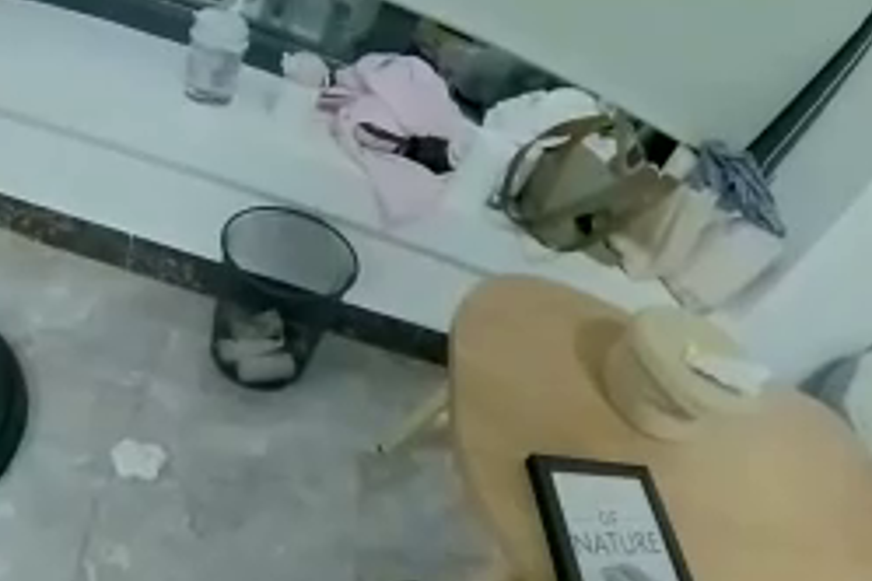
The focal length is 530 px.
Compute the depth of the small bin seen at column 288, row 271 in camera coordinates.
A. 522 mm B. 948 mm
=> B.
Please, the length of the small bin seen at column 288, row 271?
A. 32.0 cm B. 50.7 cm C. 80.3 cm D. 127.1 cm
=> A.
